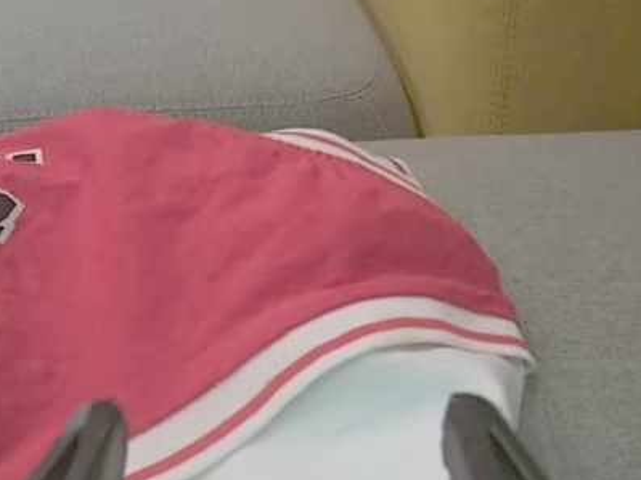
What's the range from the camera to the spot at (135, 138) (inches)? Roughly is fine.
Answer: 10 in
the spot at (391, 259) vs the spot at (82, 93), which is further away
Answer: the spot at (82, 93)
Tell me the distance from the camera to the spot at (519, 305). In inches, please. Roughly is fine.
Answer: 10 in
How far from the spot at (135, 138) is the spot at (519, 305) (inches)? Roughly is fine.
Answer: 5 in
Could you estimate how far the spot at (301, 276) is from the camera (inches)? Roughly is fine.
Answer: 8 in
